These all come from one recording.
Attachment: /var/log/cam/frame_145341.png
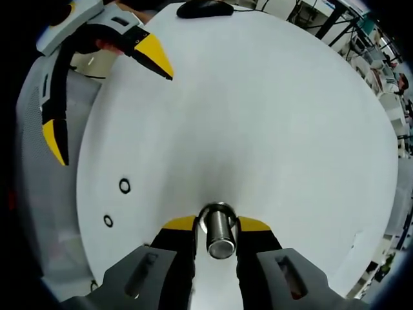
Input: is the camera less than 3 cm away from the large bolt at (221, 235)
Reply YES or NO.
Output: NO
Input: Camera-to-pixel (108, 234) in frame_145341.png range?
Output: 14.2 cm
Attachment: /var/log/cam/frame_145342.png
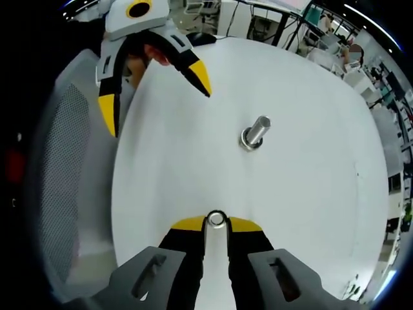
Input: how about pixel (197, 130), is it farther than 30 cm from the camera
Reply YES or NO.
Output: NO
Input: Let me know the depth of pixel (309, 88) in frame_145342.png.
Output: 28.5 cm
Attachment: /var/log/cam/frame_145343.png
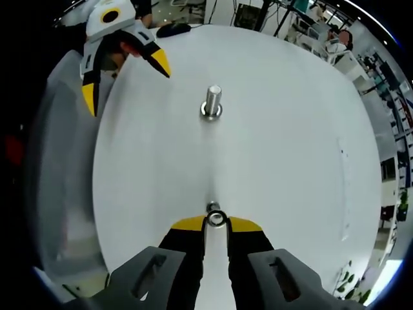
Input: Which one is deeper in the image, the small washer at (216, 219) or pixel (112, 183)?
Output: Pixel (112, 183)
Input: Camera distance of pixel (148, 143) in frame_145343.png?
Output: 20.8 cm
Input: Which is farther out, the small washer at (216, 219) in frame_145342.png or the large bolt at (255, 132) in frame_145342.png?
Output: The large bolt
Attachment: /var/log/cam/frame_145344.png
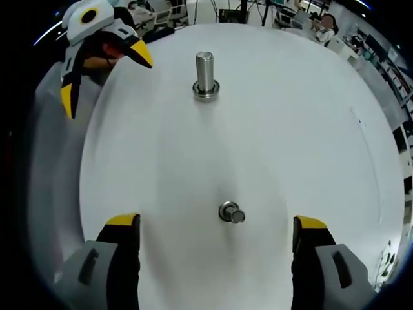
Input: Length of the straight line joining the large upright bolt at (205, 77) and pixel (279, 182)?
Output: 14.5 cm
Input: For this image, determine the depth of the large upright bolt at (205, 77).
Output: 13.8 cm
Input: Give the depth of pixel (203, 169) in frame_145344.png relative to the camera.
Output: 14.4 cm
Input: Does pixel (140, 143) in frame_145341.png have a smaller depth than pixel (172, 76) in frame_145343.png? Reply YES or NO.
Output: YES
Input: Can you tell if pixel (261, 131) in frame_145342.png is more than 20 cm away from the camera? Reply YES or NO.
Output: NO
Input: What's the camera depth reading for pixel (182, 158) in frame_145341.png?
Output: 14.8 cm
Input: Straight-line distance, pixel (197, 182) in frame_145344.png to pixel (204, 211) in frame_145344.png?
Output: 3.2 cm
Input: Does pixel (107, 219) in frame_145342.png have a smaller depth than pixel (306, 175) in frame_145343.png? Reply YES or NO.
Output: YES
